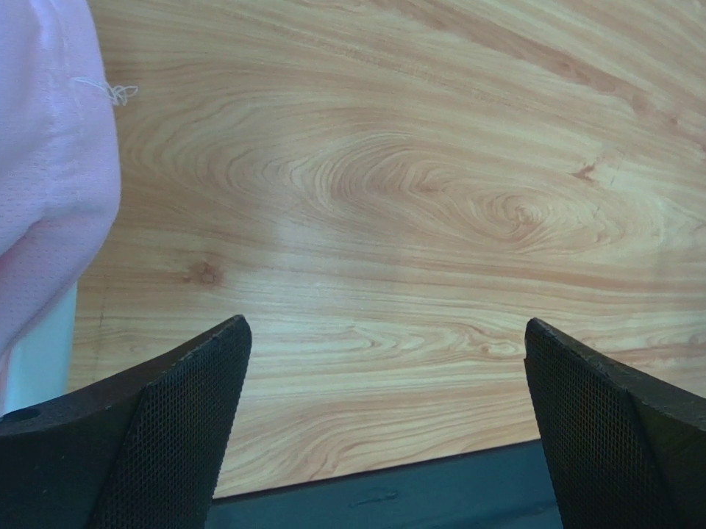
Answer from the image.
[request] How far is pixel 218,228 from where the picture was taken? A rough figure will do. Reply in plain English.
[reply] Seen from the camera, pixel 218,228 lies at a depth of 9 in.
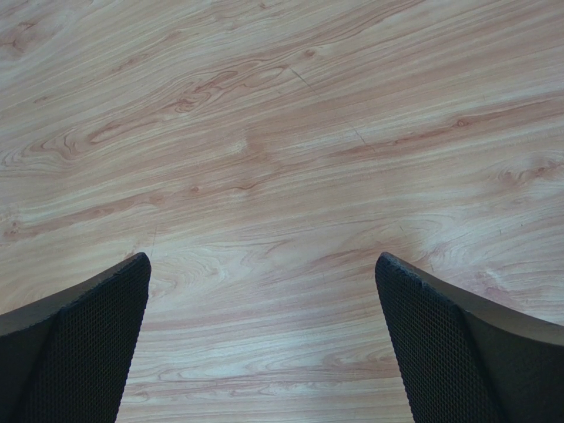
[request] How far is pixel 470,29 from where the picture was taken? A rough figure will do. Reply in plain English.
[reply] Seen from the camera, pixel 470,29 lies at a depth of 13 in.
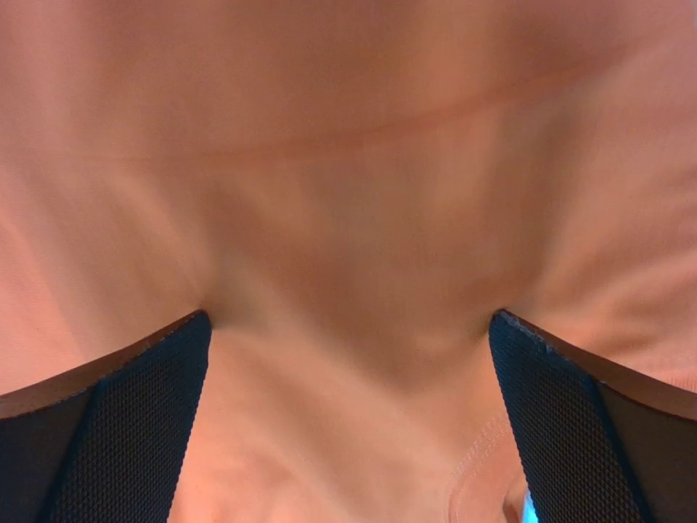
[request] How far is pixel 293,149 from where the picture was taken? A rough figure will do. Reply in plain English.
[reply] Seen from the camera, pixel 293,149 lies at a depth of 5 in.
